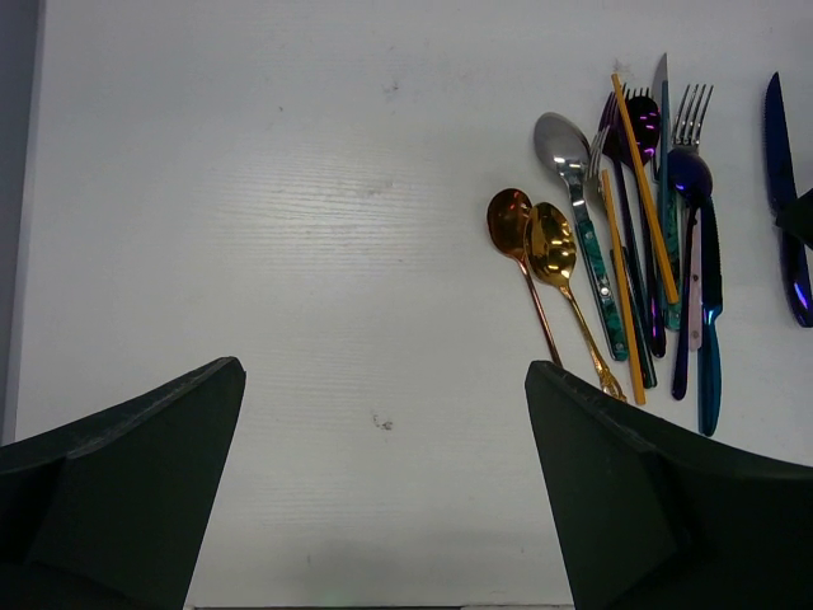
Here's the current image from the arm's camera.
1. Tell me the along-axis distance from the gripper's tips to the copper spoon at column 510, row 216.
About 21.1 cm
2. Compare the gold spoon at column 553, row 249 and the silver spoon at column 559, row 137: which is nearer the fingertips?
The gold spoon
3. What's the distance to the purple spoon at column 642, row 122 from the camera position?
About 38.8 cm
4. Check: the copper spoon at column 510, row 216 lies to the left of the end effector?
No
